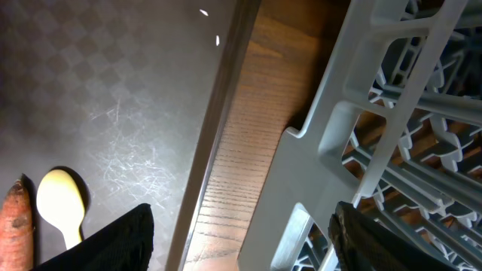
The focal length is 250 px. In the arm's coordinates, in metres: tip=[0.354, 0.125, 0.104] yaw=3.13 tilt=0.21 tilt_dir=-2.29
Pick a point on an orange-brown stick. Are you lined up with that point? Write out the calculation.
Orange-brown stick: at (16, 214)
Going straight down, the gripper lands at: (220, 140)
Offset right in the image ~ -0.157 m
Offset up in the image ~ -0.052 m
Image right, in the arm's axes = (cos(yaw), sin(yaw)) = (cos(3.13), sin(3.13)) = (-1.000, 0.012)
Image up, in the arm's axes = (-sin(yaw), cos(yaw)) = (-0.012, -1.000)
Move = offset right * image right + offset up * image up = -0.157 * (-1.000, 0.012) + (-0.052) * (-0.012, -1.000) = (0.158, 0.050) m
Goal = tip + move = (0.354, 0.125) + (0.158, 0.050) = (0.512, 0.175) m
Distance to move = sqrt(0.158**2 + 0.050**2) = 0.166 m
Lined up (within 0.02 m)? 0.166 >= 0.02, so no
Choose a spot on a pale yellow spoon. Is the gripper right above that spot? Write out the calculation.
Pale yellow spoon: at (59, 199)
Going straight down, the gripper lands at: (220, 140)
Offset right in the image ~ -0.130 m
Offset up in the image ~ -0.046 m
Image right, in the arm's axes = (cos(yaw), sin(yaw)) = (cos(3.13), sin(3.13)) = (-1.000, 0.012)
Image up, in the arm's axes = (-sin(yaw), cos(yaw)) = (-0.012, -1.000)
Move = offset right * image right + offset up * image up = -0.130 * (-1.000, 0.012) + (-0.046) * (-0.012, -1.000) = (0.131, 0.044) m
Goal = tip + move = (0.354, 0.125) + (0.131, 0.044) = (0.485, 0.169) m
Distance to move = sqrt(0.131**2 + 0.044**2) = 0.138 m
Lined up (within 0.02 m)? 0.138 >= 0.02, so no
